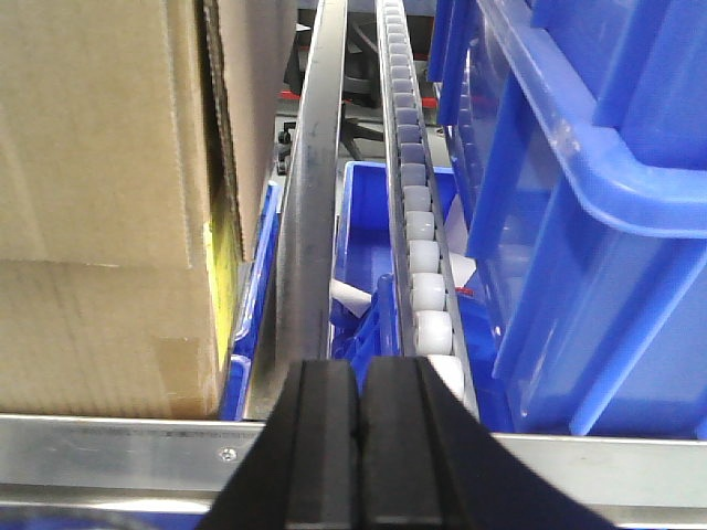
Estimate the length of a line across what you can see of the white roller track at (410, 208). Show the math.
Real size ~ 4.1 cm
Edges: (391, 212), (440, 203)
Size in pixels = sqrt((440 - 391)**2 + (212 - 203)**2) = 50 px
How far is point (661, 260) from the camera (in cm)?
19.7
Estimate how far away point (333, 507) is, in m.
0.071
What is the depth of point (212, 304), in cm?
21.9
